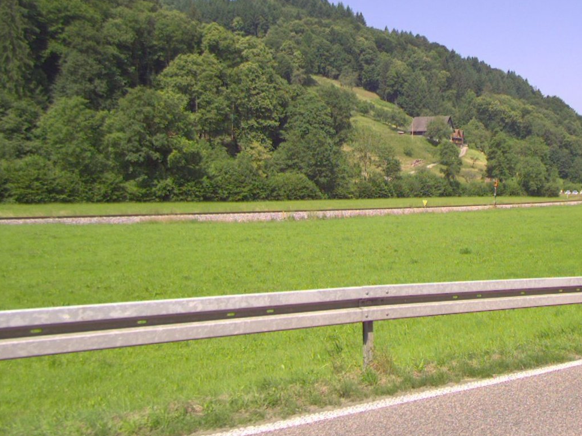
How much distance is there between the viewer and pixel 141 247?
31.8 m

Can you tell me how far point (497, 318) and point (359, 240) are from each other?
2048 centimetres

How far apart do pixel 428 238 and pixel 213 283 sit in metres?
19.2

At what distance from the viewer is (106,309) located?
18912mm

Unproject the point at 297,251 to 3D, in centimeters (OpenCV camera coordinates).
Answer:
(48, 174, 3110)

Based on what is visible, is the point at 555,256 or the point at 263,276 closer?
the point at 263,276

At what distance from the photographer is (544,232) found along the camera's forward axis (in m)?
41.6

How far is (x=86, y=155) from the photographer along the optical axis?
8500 centimetres

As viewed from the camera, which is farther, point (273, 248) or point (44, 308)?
point (273, 248)

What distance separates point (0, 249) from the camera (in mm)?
30705

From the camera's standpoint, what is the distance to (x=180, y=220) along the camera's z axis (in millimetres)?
52259

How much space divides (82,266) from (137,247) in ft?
21.1

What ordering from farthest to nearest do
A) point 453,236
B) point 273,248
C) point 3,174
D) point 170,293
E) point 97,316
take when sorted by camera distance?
1. point 3,174
2. point 453,236
3. point 273,248
4. point 170,293
5. point 97,316

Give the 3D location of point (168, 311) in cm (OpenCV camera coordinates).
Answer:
(-376, 282, 1844)

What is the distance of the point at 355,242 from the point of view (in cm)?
3511

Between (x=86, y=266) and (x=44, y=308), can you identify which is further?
(x=86, y=266)

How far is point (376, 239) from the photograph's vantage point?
36.6m

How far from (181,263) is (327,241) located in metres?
11.6

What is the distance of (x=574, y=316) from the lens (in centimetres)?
1341

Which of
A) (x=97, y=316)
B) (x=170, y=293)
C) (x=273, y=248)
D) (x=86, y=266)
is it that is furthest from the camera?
(x=273, y=248)

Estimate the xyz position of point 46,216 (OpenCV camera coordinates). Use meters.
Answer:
(-20.90, -0.18, 52.68)

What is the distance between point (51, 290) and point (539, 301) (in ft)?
61.7

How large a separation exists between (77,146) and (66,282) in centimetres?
6717
